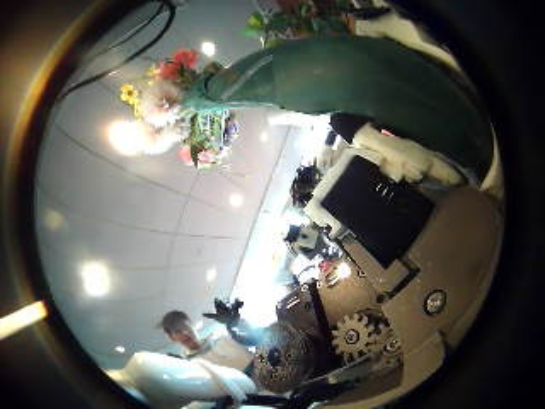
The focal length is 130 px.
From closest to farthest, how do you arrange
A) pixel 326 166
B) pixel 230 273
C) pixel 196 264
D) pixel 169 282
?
1. pixel 326 166
2. pixel 169 282
3. pixel 196 264
4. pixel 230 273

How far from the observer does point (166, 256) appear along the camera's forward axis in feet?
4.532

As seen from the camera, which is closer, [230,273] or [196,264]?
[196,264]

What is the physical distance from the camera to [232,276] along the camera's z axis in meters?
2.918

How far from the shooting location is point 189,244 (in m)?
1.733

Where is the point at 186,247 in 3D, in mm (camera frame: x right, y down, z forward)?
(-1247, 713, 1683)

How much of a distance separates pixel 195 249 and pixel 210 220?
547 millimetres

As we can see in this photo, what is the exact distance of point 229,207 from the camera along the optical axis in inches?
93.02

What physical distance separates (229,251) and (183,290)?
1.243m

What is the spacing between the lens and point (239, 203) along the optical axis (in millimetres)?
2609

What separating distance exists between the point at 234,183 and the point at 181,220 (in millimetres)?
1149

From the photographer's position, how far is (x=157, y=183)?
117.4cm

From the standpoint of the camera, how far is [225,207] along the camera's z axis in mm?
2281

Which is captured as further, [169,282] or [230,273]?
[230,273]

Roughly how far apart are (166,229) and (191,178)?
30.00 inches

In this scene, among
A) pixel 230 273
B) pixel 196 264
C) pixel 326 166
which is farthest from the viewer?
pixel 230 273

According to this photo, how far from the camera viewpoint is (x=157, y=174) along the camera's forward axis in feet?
3.783

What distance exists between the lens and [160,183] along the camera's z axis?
47.73 inches

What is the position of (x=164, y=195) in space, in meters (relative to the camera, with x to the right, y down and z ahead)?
(-1.252, -0.073, 1.278)

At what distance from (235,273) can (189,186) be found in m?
2.547

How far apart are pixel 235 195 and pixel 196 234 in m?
1.025

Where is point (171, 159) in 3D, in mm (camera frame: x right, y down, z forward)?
(-1160, -500, 1258)
